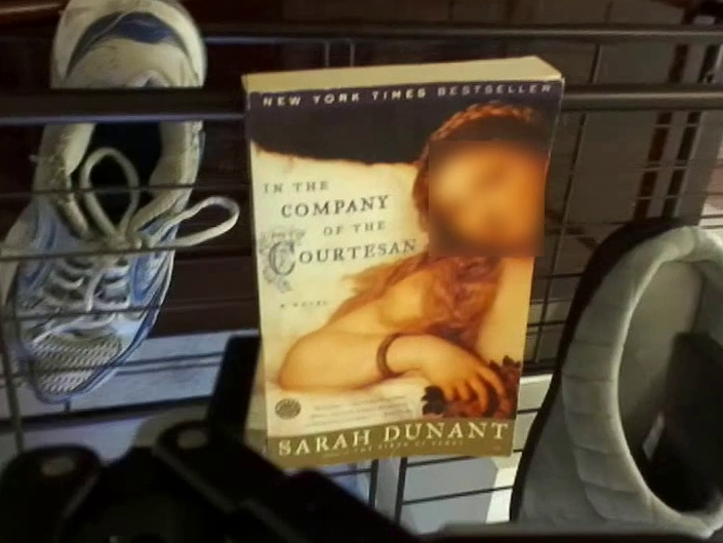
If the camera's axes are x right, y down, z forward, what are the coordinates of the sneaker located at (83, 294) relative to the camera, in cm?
(-14.7, 1.5, 45.2)
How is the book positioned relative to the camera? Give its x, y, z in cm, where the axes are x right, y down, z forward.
(3.1, -5.1, 31.6)
